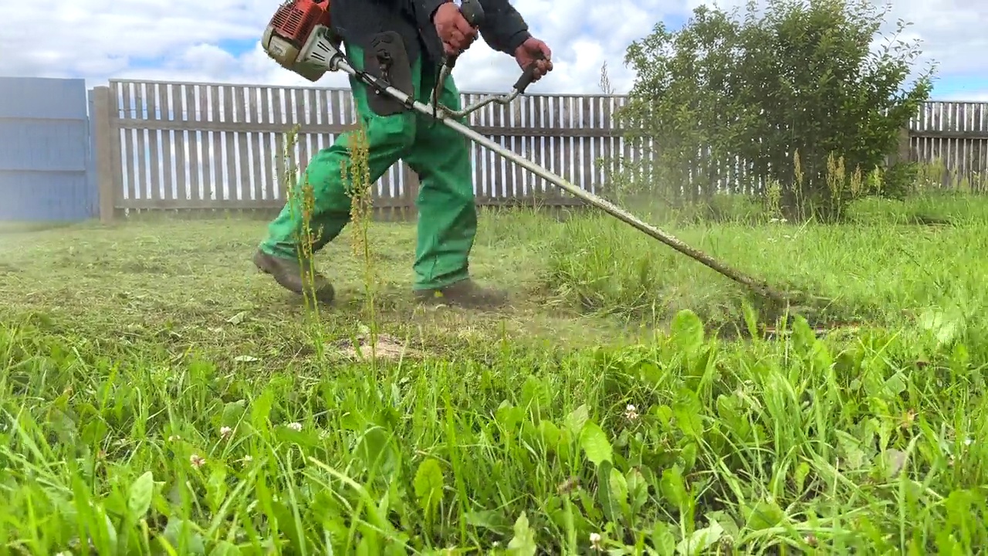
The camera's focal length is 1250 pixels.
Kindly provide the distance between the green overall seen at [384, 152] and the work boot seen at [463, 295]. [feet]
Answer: 1.6
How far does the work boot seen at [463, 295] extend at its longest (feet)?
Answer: 0.9
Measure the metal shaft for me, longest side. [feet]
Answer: 4.9
